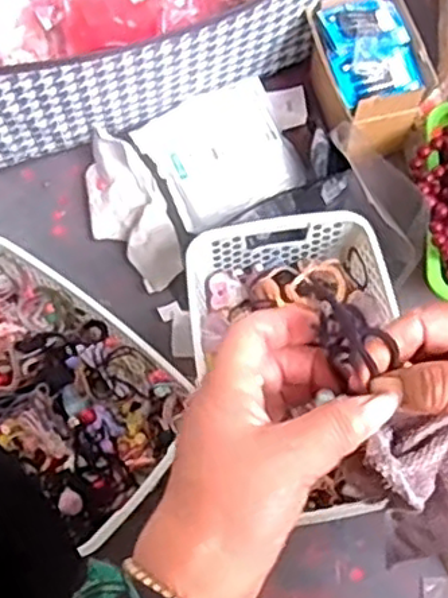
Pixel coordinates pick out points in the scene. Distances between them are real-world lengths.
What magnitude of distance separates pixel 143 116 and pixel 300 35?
20.6cm

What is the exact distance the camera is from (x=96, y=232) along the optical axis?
0.903 metres

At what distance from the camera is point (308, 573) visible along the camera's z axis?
766 millimetres

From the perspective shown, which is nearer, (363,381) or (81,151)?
(363,381)

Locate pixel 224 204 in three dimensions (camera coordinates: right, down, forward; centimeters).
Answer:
(0.1, -10.5, 88.5)

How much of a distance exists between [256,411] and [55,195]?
0.659 metres

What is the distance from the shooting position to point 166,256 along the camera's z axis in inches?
34.78

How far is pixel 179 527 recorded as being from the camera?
0.294m

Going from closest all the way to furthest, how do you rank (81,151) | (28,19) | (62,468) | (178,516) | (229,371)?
(178,516), (229,371), (62,468), (28,19), (81,151)

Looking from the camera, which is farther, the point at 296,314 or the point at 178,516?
the point at 296,314

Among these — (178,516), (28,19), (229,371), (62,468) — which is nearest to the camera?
(178,516)

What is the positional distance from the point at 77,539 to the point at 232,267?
315 mm

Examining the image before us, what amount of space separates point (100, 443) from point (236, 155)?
36.6cm

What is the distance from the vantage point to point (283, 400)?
0.371 metres

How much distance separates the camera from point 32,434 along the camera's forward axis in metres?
0.745

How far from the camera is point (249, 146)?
91.4 cm

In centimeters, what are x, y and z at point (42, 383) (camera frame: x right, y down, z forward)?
(-16.7, 7.8, 73.9)

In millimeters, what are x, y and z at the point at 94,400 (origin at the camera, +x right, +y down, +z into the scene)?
(-122, 97, 754)

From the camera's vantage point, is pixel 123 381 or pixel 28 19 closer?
pixel 123 381

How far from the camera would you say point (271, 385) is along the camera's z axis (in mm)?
357

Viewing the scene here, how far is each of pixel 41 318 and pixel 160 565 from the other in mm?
543

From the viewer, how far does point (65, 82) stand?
2.603 ft

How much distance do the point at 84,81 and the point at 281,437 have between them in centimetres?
58.6
